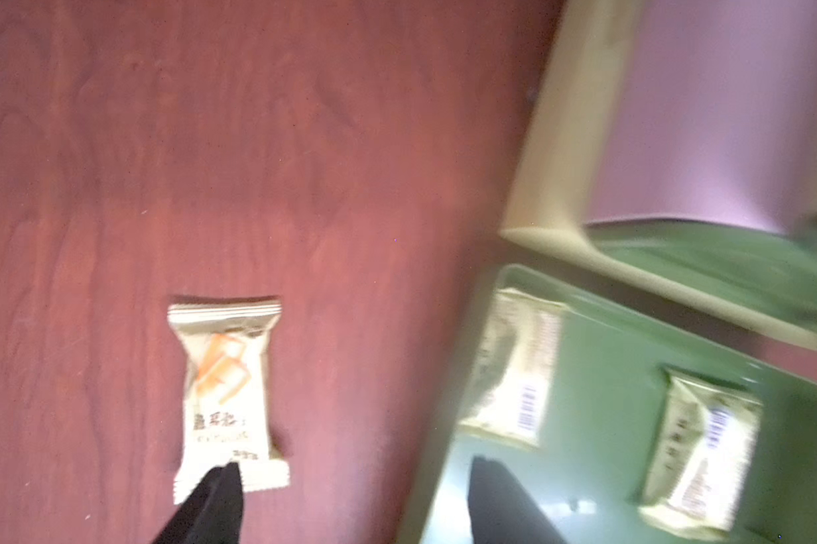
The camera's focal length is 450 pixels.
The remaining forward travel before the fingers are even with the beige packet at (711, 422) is 11.1 cm.
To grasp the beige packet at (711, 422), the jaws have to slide right.
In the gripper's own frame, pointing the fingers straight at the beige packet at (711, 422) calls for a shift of 19.6 cm to the right and 11.8 cm down.
